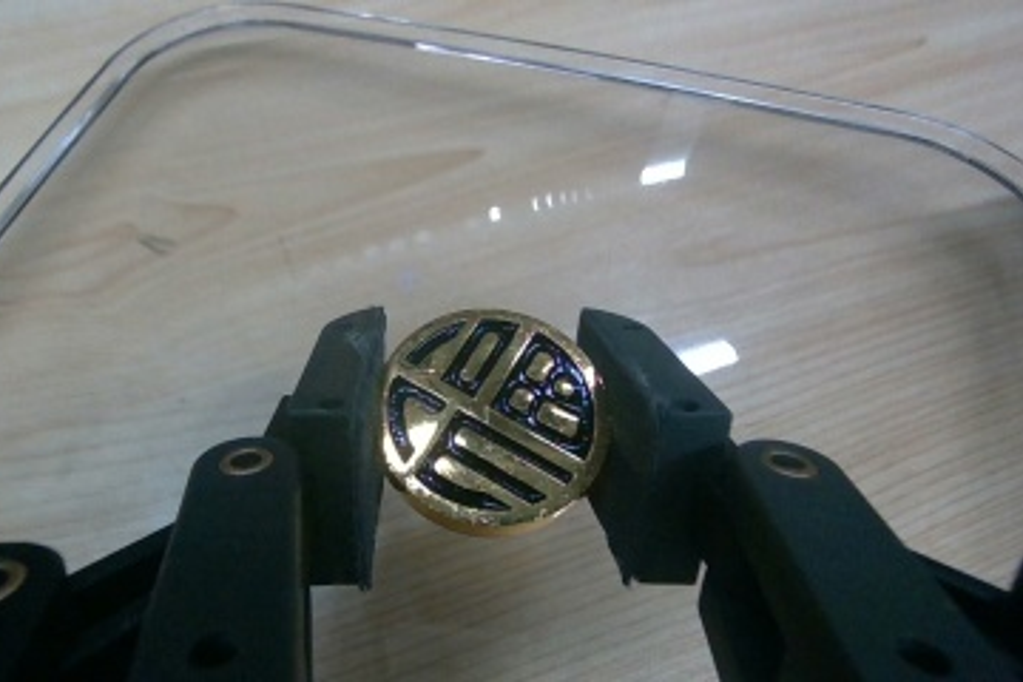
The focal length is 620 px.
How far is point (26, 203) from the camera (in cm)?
16.6
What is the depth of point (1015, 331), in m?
0.157
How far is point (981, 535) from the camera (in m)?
0.130
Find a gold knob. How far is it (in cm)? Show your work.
Location: (493, 413)
Endpoints: (382, 421), (603, 421)
Span in the image = 603 - 382 = 221 px
Real span: about 3.1 cm
Depth = focal length * real span / span in the image = 620 * 3.1 / 221 = 8.7 cm
